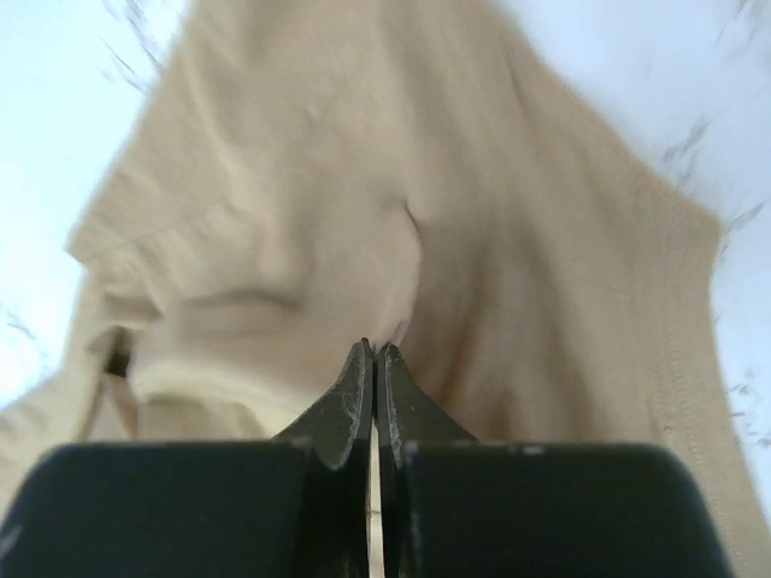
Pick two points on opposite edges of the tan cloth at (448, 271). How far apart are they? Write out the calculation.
True span ~ 28.5 cm
Edge pixels: (74, 234), (708, 298)
Apparent span = sqrt((708 - 74)**2 + (298 - 234)**2) = 637 px
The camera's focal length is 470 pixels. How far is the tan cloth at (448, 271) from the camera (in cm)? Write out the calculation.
Distance = focal length * true span / apparent span = 470 * 28.5 / 637 = 21.0 cm
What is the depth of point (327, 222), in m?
0.205
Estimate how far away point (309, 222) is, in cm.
20.6
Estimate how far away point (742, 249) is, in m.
0.168
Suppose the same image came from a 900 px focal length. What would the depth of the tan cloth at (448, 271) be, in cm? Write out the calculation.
Distance = focal length * true span / apparent span = 900 * 28.5 / 637 = 40.3 cm
